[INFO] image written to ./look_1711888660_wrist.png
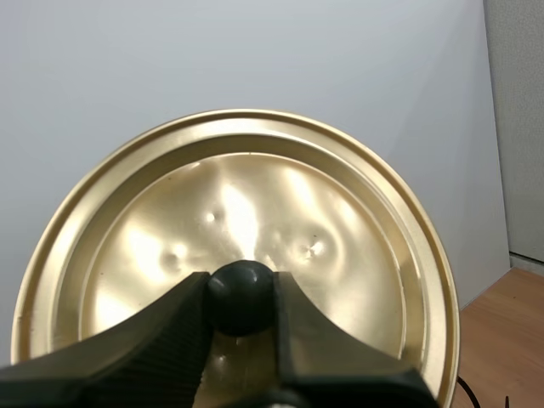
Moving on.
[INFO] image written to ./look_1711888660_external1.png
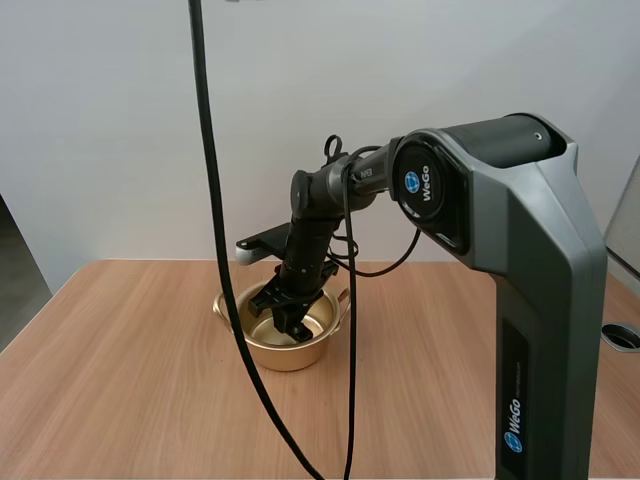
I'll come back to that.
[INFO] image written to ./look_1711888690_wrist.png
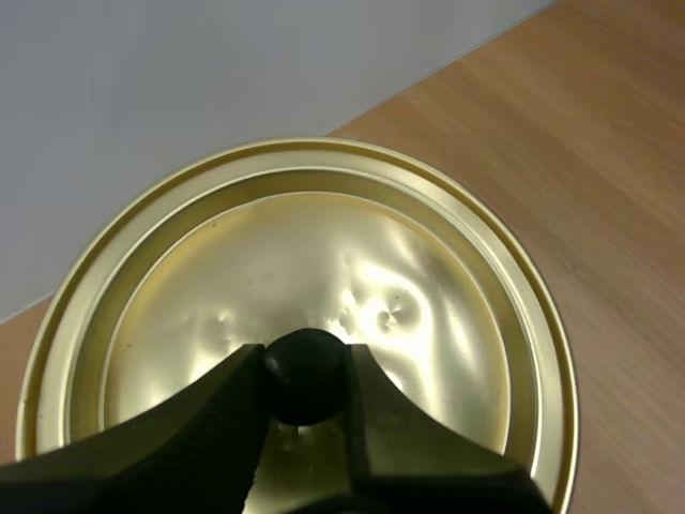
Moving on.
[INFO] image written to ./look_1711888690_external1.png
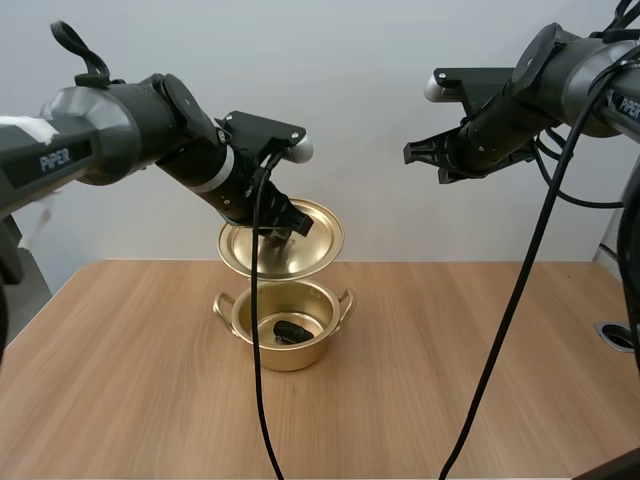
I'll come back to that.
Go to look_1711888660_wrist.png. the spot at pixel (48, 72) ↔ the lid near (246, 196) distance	0.288 m.
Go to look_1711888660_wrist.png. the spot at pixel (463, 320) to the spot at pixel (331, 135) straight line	0.738 m.
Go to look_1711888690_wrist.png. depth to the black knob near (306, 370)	0.116 m.
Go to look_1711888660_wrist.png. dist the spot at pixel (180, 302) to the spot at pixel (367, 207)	0.090 m.
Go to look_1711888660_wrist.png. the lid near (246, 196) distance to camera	0.150 m.
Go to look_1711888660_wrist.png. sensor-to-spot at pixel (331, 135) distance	0.150 m.
